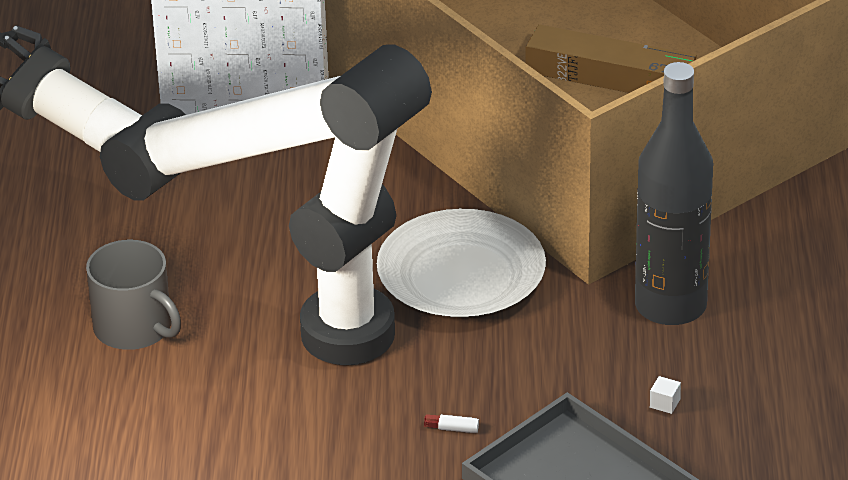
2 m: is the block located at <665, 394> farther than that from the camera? Yep.
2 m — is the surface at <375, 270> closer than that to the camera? Nope.
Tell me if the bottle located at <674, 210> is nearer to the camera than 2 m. Nope.
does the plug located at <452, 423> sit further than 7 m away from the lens Nope.
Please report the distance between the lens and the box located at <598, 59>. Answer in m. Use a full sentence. Along the camera's viewing axis, the box located at <598, 59> is 3.73 m out.
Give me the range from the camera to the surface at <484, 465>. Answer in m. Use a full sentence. The surface at <484, 465> has a depth from the camera of 3.27 m.
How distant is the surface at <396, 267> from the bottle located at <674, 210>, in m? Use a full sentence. As the crow flies, the bottle located at <674, 210> to the surface at <396, 267> is 0.33 m.
